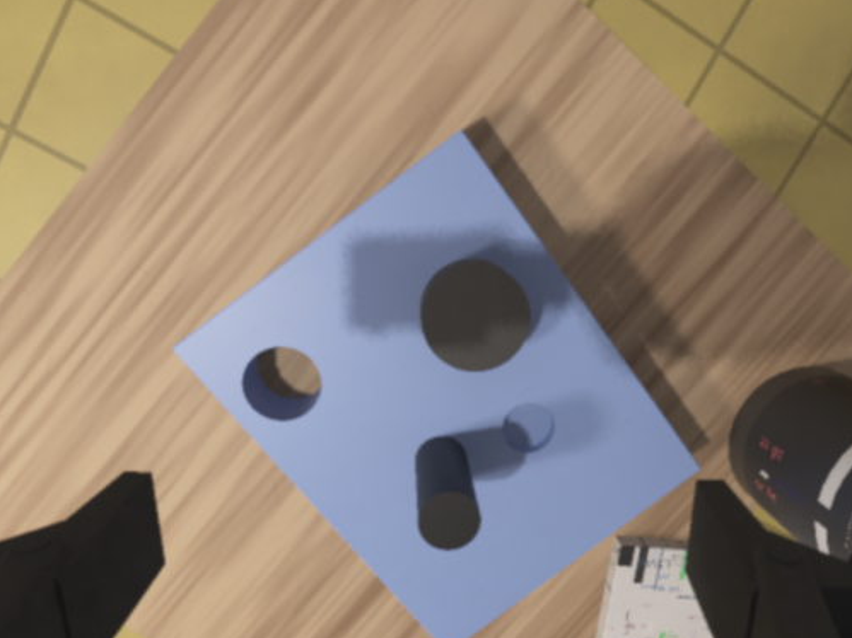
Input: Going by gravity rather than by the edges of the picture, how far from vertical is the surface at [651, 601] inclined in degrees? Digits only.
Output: 90
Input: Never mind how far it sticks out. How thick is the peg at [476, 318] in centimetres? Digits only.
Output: 3.9
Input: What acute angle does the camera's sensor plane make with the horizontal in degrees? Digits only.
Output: 11
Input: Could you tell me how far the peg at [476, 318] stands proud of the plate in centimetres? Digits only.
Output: 1.7
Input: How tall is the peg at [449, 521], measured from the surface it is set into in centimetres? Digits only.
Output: 5.0
